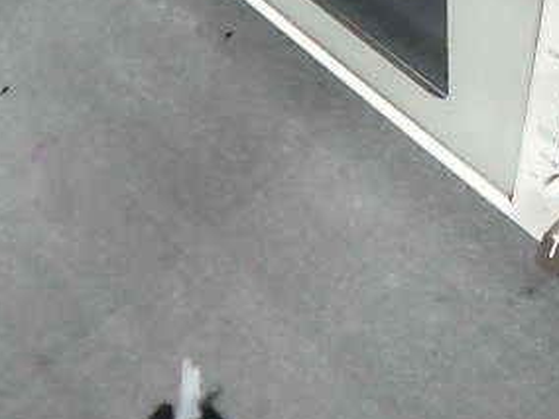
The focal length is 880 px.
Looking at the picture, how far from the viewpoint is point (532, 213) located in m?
0.340

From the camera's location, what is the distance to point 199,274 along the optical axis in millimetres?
406

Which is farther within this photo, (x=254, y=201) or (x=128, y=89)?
(x=128, y=89)

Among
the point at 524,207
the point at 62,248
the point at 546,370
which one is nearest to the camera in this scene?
the point at 524,207

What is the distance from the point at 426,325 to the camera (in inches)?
14.97

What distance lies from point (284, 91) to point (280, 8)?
0.147ft

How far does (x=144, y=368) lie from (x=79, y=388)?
32mm

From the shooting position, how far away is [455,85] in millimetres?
317

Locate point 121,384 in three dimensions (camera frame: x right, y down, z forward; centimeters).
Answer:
(-7.1, 7.9, 39.2)

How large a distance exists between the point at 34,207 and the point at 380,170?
0.560 ft

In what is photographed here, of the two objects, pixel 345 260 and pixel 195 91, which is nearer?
pixel 345 260

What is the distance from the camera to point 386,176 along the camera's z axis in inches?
16.14

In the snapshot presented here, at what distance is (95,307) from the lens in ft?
1.341

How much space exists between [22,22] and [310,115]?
0.569 feet

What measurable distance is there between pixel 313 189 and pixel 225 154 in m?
0.048

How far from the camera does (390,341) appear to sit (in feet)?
1.247

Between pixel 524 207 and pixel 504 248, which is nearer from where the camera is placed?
pixel 524 207

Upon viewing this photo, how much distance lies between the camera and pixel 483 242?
391mm

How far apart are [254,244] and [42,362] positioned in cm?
11.4

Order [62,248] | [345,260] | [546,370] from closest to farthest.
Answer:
[546,370] → [345,260] → [62,248]

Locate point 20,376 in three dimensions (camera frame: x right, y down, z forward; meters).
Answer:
(-0.120, 0.078, 0.402)

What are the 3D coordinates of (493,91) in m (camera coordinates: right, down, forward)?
(0.068, -0.038, 0.296)

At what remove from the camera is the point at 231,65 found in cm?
44.7
